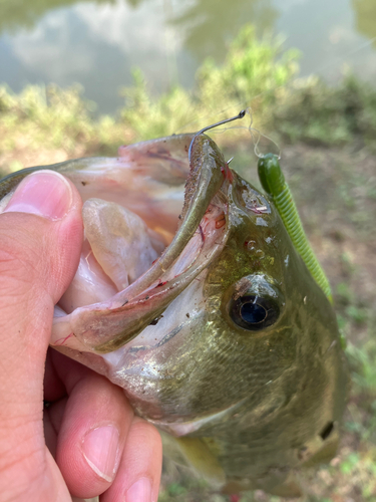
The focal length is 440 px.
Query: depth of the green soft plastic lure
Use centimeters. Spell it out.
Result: fourteen centimetres
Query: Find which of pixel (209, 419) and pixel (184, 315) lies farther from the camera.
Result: pixel (209, 419)
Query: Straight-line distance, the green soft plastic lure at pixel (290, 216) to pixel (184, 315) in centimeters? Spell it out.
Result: five centimetres
